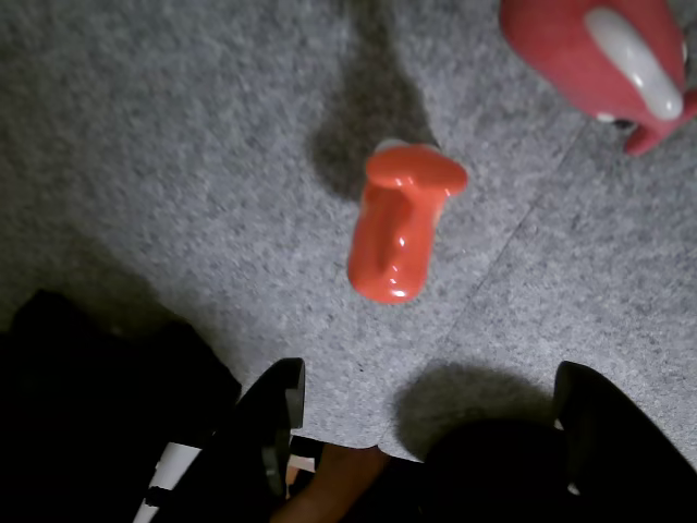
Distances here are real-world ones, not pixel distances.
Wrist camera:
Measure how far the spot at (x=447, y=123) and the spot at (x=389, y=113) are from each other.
approx. 33 mm
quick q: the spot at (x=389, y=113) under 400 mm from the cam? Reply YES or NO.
YES
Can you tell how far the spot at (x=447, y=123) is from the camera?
approx. 149 mm
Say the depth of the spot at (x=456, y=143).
approx. 153 mm
